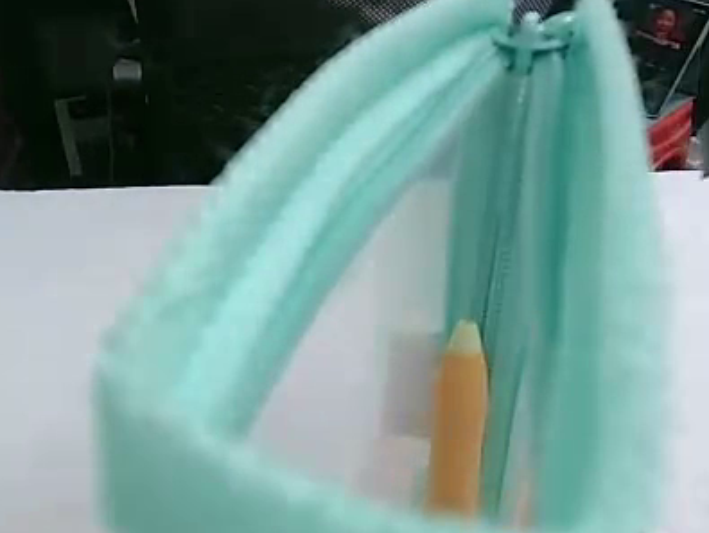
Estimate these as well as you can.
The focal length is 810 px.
| camera range to pixel (252, 2) | 67 cm. |
| farther from lens, pixel (189, 166) or pixel (74, 374) | Pixel (189, 166). |
| pixel (40, 481) distance to camera | 30 cm. |
